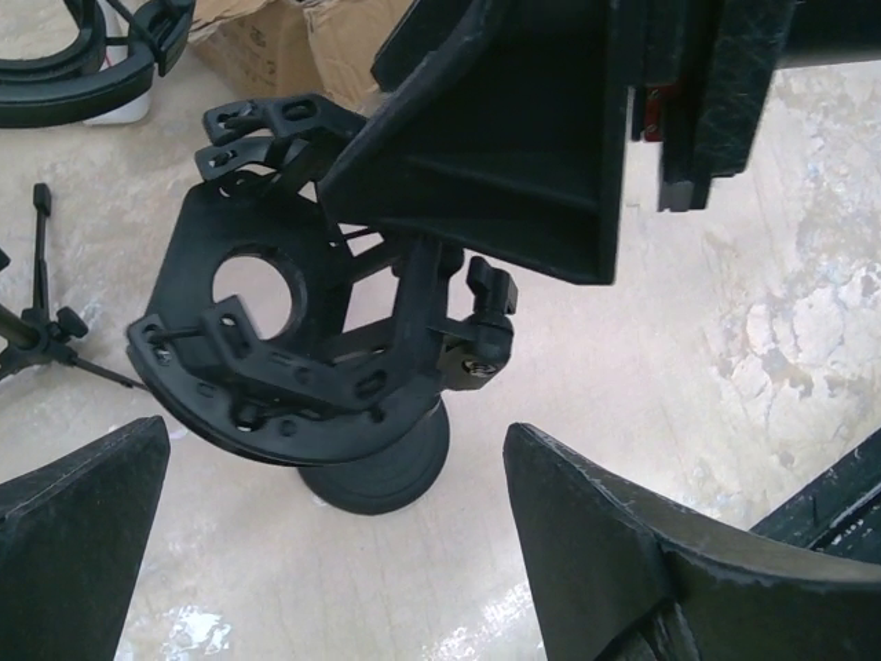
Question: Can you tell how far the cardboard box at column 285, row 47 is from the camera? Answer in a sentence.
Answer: The distance from the camera to the cardboard box at column 285, row 47 is 37.2 centimetres.

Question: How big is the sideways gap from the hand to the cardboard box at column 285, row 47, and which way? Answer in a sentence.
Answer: For the fingers to line up with the cardboard box at column 285, row 47, the hand should shift 4.2 centimetres left.

